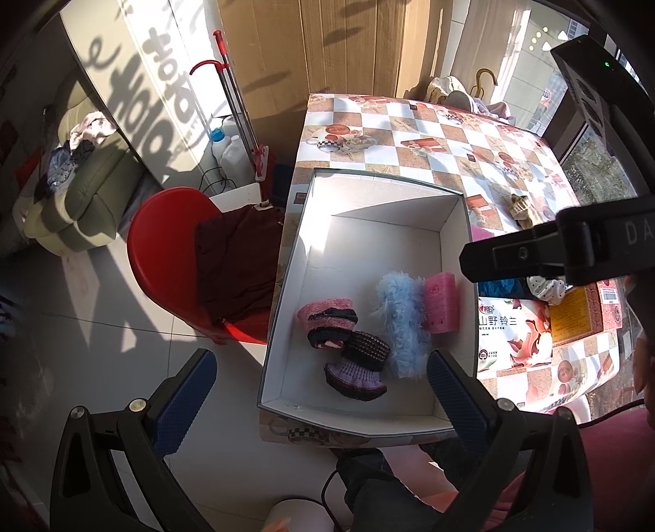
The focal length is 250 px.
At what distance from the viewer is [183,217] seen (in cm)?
54.3

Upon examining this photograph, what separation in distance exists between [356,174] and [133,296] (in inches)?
45.79

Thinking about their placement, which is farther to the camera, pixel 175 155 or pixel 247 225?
pixel 175 155

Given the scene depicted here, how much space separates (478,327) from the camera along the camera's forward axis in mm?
214

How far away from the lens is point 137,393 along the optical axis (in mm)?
788

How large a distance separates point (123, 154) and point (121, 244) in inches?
20.04

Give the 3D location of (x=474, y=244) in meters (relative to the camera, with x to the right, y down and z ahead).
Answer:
(0.068, -0.015, 0.097)

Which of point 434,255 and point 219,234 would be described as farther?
point 219,234

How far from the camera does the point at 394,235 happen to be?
1.211 ft

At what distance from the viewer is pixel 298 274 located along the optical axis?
30.7 cm

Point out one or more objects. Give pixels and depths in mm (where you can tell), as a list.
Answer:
- green sofa (77, 196)
- pink sponge (440, 303): 268 mm
- red chair (172, 262): 520 mm
- mop (233, 102): 655 mm
- purple-and-brown knit hat (362, 361): 259 mm
- white open box (392, 221): 371 mm

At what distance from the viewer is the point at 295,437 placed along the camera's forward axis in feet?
0.889

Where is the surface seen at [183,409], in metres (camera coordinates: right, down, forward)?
(-0.052, 0.049, 0.075)

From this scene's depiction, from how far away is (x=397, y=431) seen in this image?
0.191 meters

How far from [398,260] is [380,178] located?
12.2 centimetres

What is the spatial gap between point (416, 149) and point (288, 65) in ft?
1.907

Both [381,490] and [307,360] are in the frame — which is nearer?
[307,360]

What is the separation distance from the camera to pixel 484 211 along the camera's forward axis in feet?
1.268
